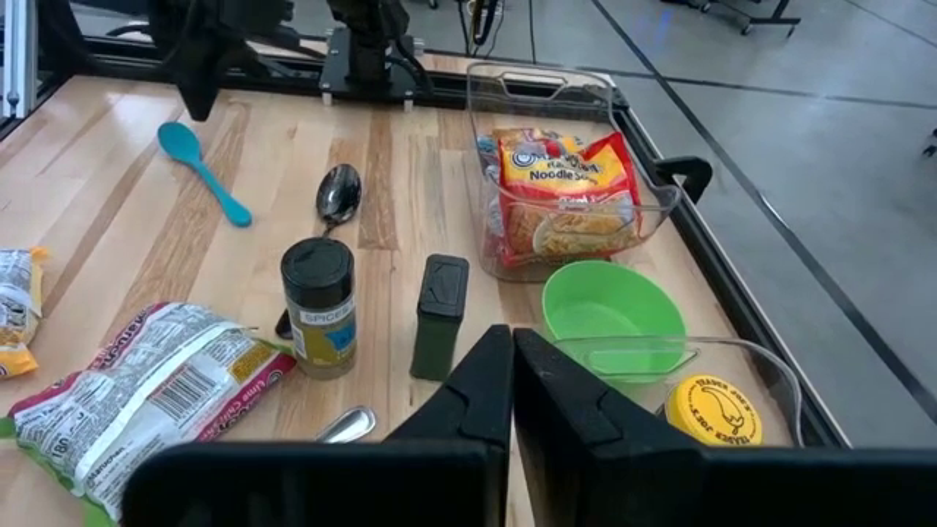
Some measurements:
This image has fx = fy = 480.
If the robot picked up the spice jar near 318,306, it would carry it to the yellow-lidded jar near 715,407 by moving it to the right in the frame.
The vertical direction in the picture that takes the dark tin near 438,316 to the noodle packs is up.
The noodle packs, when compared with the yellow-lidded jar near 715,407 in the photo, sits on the left.
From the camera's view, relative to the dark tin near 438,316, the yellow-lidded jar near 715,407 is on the right.
